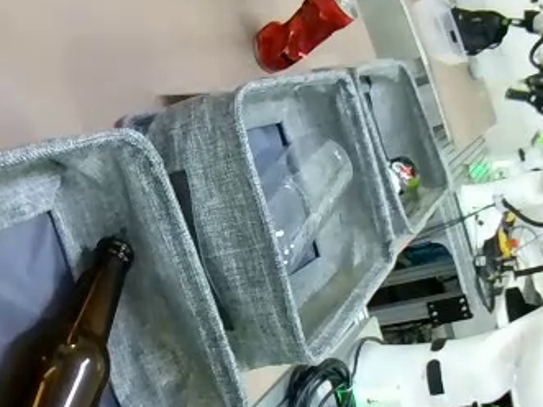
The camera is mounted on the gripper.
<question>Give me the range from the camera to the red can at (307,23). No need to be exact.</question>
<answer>26 in</answer>
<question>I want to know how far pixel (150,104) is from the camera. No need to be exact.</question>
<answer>20 in</answer>
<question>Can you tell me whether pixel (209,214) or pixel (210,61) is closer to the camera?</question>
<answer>pixel (209,214)</answer>
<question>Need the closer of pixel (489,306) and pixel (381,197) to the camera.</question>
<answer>pixel (381,197)</answer>
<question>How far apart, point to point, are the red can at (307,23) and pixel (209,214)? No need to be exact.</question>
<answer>13 in</answer>
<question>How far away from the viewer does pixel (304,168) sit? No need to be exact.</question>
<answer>26 in</answer>
